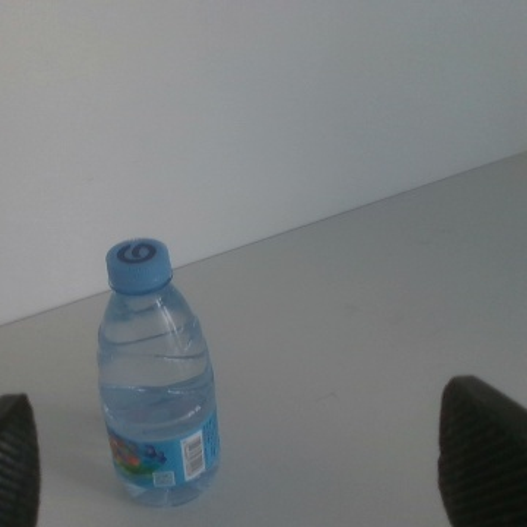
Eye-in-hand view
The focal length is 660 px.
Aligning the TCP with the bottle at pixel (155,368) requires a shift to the left.
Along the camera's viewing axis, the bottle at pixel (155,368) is 35.1 cm out.
